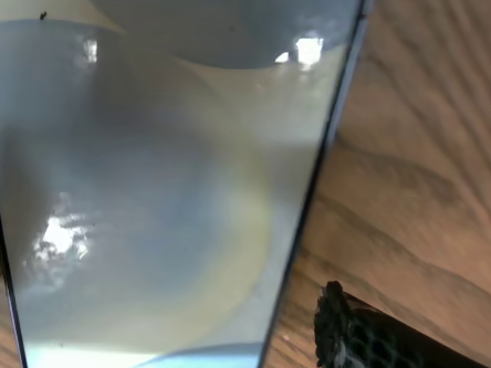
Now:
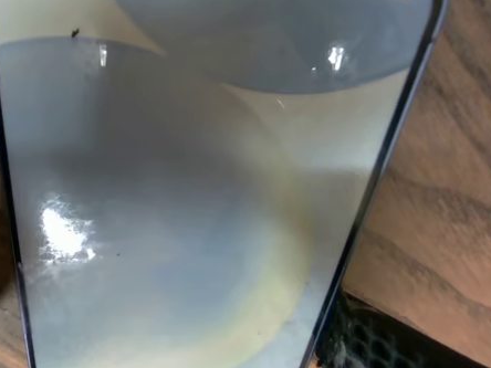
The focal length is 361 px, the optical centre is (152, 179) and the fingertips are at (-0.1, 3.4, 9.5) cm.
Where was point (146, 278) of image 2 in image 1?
[121, 247]
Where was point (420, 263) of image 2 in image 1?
[377, 228]
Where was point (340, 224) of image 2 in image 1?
[293, 194]
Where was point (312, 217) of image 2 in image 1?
[269, 187]
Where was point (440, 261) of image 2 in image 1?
[393, 225]
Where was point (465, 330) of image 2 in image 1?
[419, 291]
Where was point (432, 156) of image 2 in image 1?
[379, 126]
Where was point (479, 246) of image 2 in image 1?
[427, 210]
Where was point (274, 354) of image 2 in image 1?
[245, 316]
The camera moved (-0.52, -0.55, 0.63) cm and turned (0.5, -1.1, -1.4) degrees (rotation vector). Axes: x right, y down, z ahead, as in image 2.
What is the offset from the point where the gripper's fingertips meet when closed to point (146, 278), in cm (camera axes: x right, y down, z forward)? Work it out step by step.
In image 1: (121, 247)
Lens distortion: small
With the camera's turn undone = (121, 247) rotated by (-0.5, 1.1, 1.4) degrees = (126, 249)
Shift in y = 249 - 278 = -29 px
Pixels from centre = 249 - 179 = 70 px
Depth = (focal length * move down - pixels from centre * move ahead) / shift = (361 * (-0.55) - 70 * 0.63) / (-29) = (-198.55 - 44.1) / (-29) = -242.65 / (-29) = 8.4 cm
Right of the camera = (x - centre x) * depth / focal length = (146 - 152) * 8.4 / 361 = -0.1 cm
Down from the camera = (y - centre y) * depth / focal length = (278 - 179) * 8.4 / 361 = 2.3 cm
Offset = (right, down, depth) - fingertips = (-0.1, 2.3, 8.4) - (-0.1, 3.4, 9.5) = (0.0, -1.1, -1.1) cm
Would the fingertips close on that exact spot? maybe
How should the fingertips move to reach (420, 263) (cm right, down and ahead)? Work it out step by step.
In image 1: (377, 228)
Lens distortion: small
With the camera's turn undone = (377, 228) rotated by (-0.5, 1.1, 1.4) degrees = (386, 237)
Shift in x = 386 - 420 = -34 px
Pixels from centre = 386 - 152 = 234 px
Depth = (focal length * move right - pixels from centre * move ahead) / shift = (361 * (-0.52) - 234 * 0.63) / (-34) = (-187.72 - 147.42) / (-34) = -335.14 / (-34) = 9.9 cm
Right of the camera = (x - centre x) * depth / focal length = (420 - 152) * 9.9 / 361 = 7.3 cm
Down from the camera = (y - centre y) * depth / focal length = (263 - 179) * 9.9 / 361 = 2.3 cm
Offset = (right, down, depth) - fingertips = (7.3, 2.3, 9.9) - (-0.1, 3.4, 9.5) = (7.4, -1.1, 0.4) cm
Would the fingertips close on that exact spot? no
